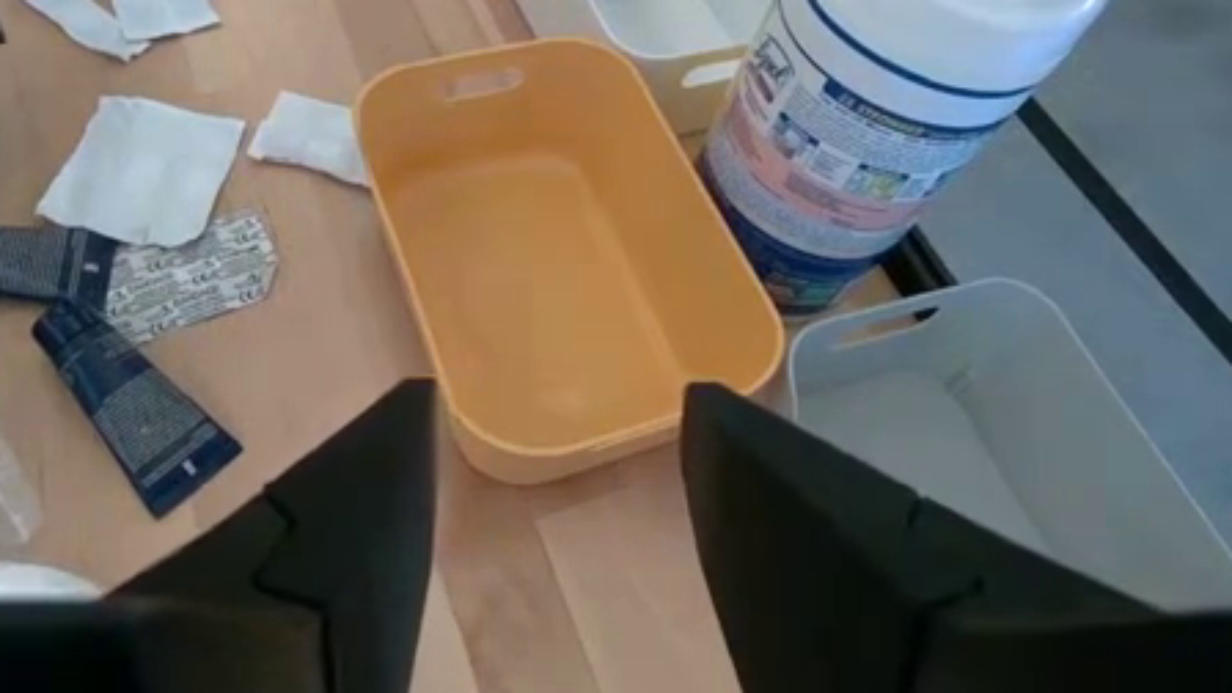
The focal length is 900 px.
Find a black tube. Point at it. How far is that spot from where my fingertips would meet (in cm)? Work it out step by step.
Where the fingertips would meet: pixel (572, 421), depth ≈ 10.9 cm
Black tube: pixel (174, 449), depth ≈ 38.9 cm
Ahead = object depth − fingertip depth = 38.9 − 10.9 = 28.0 cm
Right of the fingertips ≈ -14.6 cm
Down from the fingertips ≈ 6.1 cm
Straight-line distance = √(ahead² + right² + down²) = √(28.0² + (-14.6)² + 6.1²) = 32.2 cm
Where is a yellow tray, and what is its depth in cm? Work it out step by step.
Position in the image: (589, 303)
Edges: (411, 295), (705, 196)
Size in the image = √((705 − 411)² + (295 − 196)²) = 310 px
True size ≈ 15.2 cm
Distance = focal length × true size ÷ size in the image = 900 × 15.2 ÷ 310 = 44.1 cm
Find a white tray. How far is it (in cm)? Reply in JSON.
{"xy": [675, 17], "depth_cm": 58.1}
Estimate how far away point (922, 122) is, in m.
0.33
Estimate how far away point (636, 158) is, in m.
0.45
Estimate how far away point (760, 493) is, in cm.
8.3
